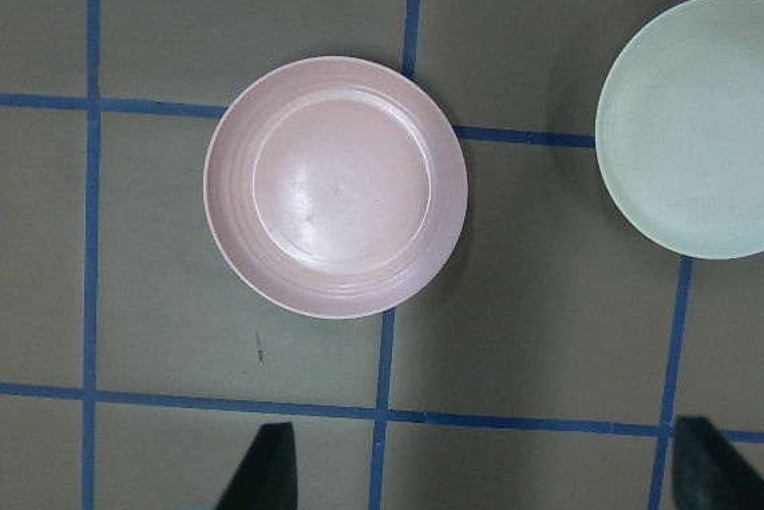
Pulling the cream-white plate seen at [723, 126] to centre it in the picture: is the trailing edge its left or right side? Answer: right
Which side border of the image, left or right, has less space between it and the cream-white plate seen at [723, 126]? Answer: right
